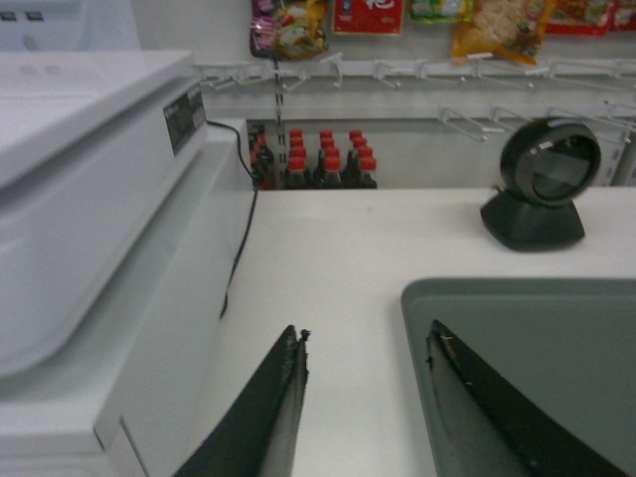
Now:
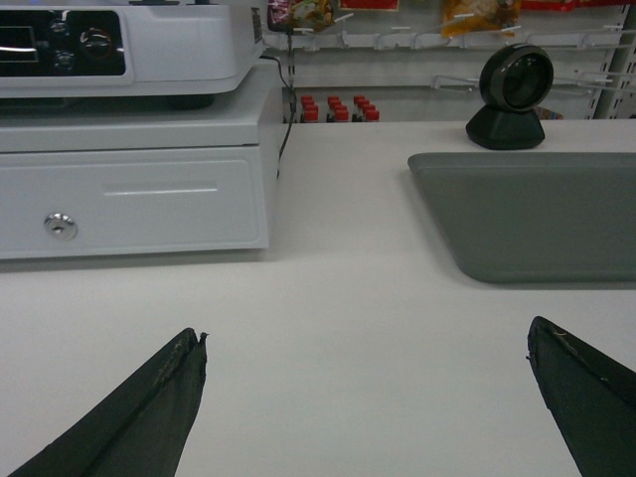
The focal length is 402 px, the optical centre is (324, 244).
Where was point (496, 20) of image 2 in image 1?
[515, 46]
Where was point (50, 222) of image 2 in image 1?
out of view
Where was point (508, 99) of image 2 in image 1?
[537, 189]
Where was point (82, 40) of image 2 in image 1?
out of view
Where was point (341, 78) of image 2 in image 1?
[336, 108]
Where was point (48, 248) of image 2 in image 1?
out of view
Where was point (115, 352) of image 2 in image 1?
out of view
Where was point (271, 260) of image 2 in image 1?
out of view
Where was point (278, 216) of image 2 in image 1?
[201, 416]
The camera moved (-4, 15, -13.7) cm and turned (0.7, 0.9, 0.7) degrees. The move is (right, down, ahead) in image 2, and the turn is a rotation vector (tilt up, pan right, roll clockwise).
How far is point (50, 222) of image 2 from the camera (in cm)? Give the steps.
In image 1: out of view, so can't triangulate
Estimated depth ≈ 29.1 cm
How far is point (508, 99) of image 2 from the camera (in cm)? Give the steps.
In image 1: (537, 189)
Lens distortion: small
Without the rotation = (537, 189) rotated by (-0.7, -0.9, -0.7) degrees = (528, 192)
Disparity in y = 192 - 99 = 93 px
Pixels from centre = 192 - 244 = -52 px
Depth = (focal length * move down - pixels from centre * move ahead) / disparity = (402 * 15 - (-52) * (-13.7)) / 93 = (6030 - 712.4) / 93 = 5317.6 / 93 = 57.2 cm
